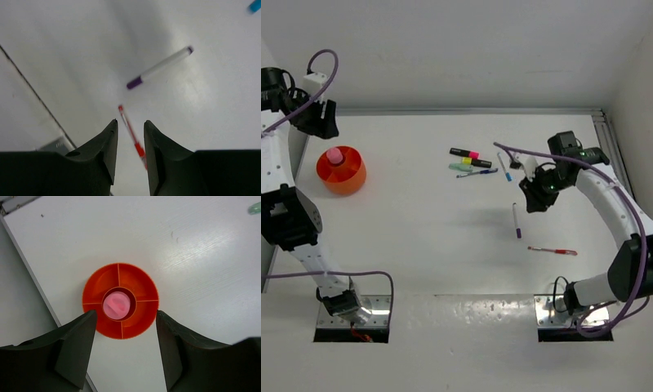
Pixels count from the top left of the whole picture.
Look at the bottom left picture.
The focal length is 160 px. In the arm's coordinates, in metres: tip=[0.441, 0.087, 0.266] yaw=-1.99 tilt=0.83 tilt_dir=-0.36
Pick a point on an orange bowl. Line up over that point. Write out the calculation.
Orange bowl: pixel (140, 284)
Spot straight below the gripper: (132, 301)
Offset right in the picture ≈ 0.013 m
Offset up in the picture ≈ 0.031 m
Picture right, in the arm's axes = (cos(yaw), sin(yaw)) = (cos(-1.99), sin(-1.99)) = (-0.407, -0.913)
Picture up, in the arm's axes = (-sin(yaw), cos(yaw)) = (0.913, -0.407)
Move = offset right × picture right + offset up × picture up = 0.013 × (-0.407, -0.913) + 0.031 × (0.913, -0.407) = (0.023, -0.024) m
Target = tip + move = (0.441, 0.087) + (0.023, -0.024) = (0.464, 0.063) m
Distance to move = √(0.023² + (-0.024)²) = 0.033 m
Lined up already (within 0.02 m)? 0.033 ≥ 0.02, so no
